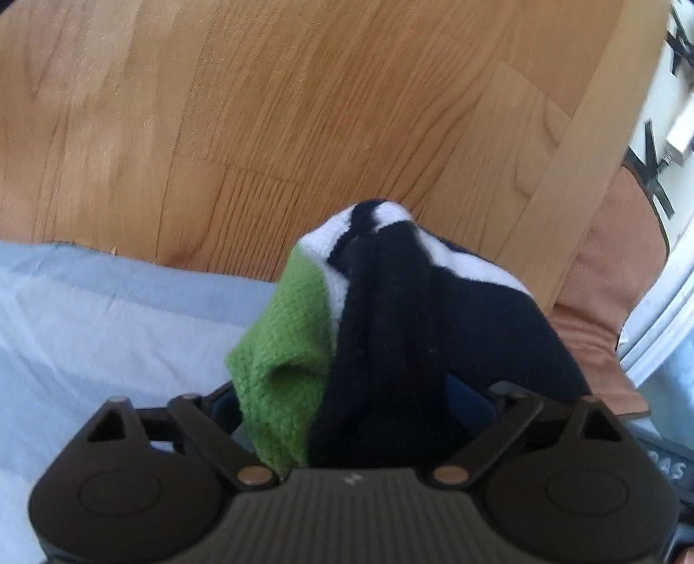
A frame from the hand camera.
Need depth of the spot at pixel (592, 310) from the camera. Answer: The spot at pixel (592, 310) sits about 14.6 in away.
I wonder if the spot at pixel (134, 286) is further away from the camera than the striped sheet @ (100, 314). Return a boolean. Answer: true
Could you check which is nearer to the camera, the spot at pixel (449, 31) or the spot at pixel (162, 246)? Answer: The spot at pixel (449, 31) is closer to the camera.
